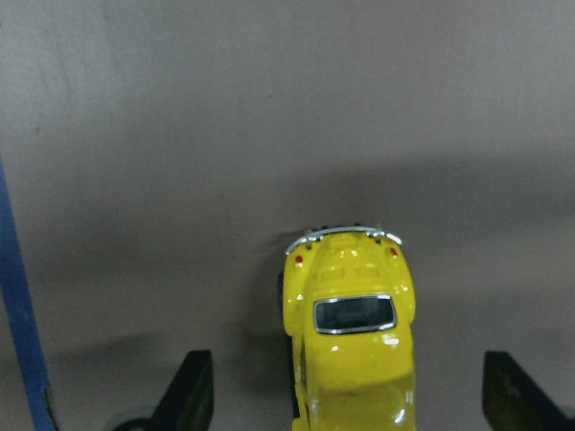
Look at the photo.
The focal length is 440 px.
> how far up or down should you move the gripper, in its own frame, to line up on the car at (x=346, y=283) (mm)? Format: JSON Count down as positive.
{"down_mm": -32}
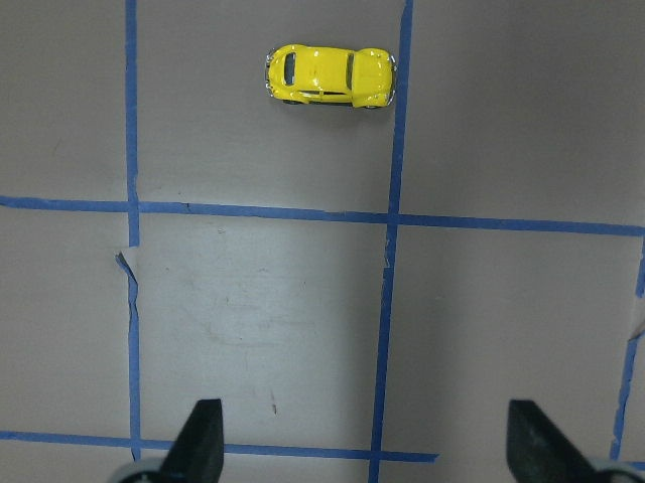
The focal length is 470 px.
> how far up or down should you move the gripper, in its own frame, to line up on the car (mm)? Format: JSON Use signs: + is down.
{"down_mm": -171}
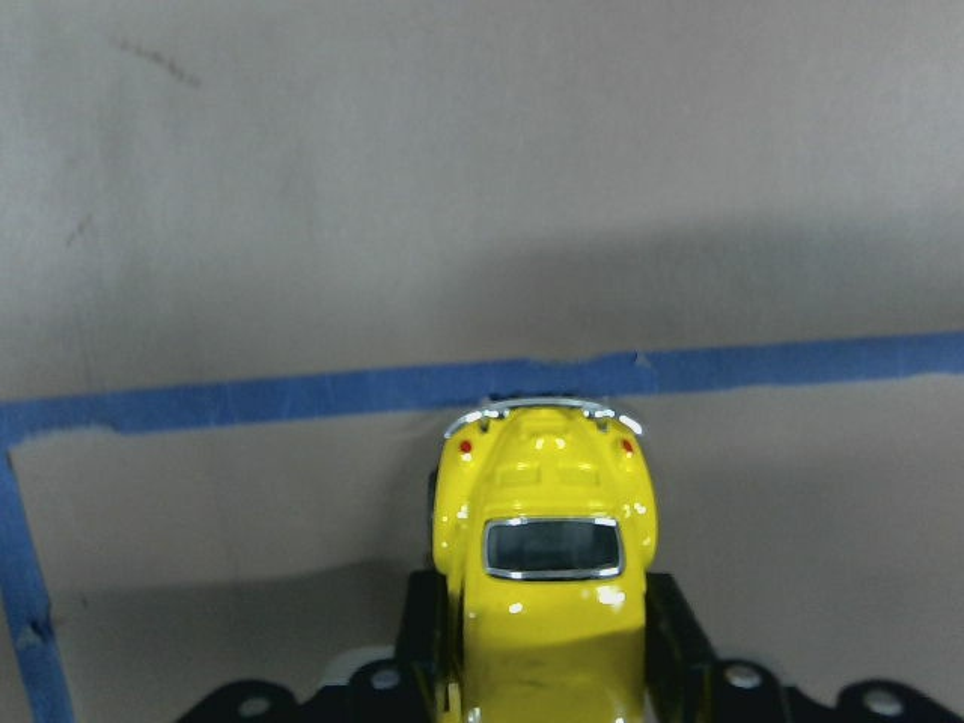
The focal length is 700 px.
> how far up or down should you move the gripper, in its own frame, to line up on the car (mm)? Format: JSON Use signs: + is down.
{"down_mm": -34}
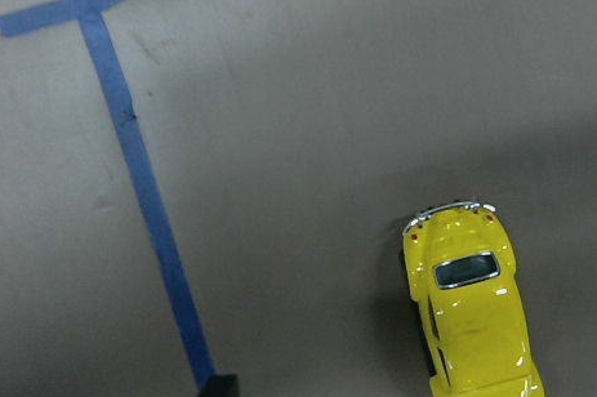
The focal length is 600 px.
> how far up or down should you move the gripper, in its own frame, to line up on the car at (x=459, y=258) (mm)? Format: JSON Count down as positive.
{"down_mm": -14}
